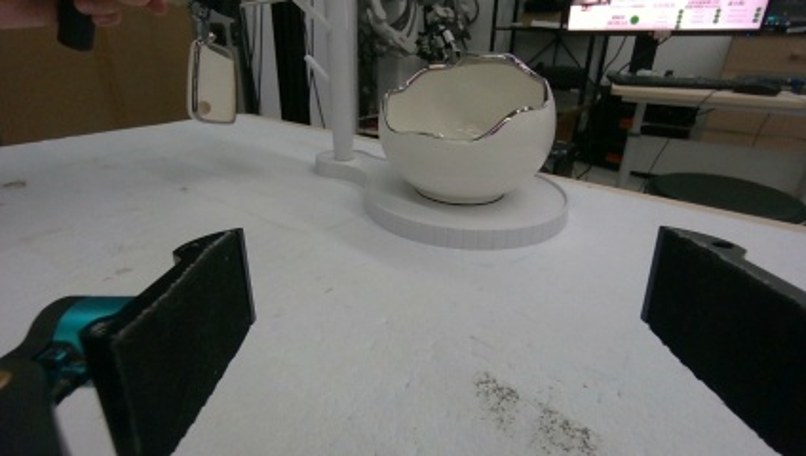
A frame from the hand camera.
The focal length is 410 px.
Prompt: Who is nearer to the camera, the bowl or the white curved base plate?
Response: The white curved base plate.

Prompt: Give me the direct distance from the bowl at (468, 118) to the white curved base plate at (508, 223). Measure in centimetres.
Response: 12.0 cm.

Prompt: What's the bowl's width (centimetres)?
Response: 12.2 cm.

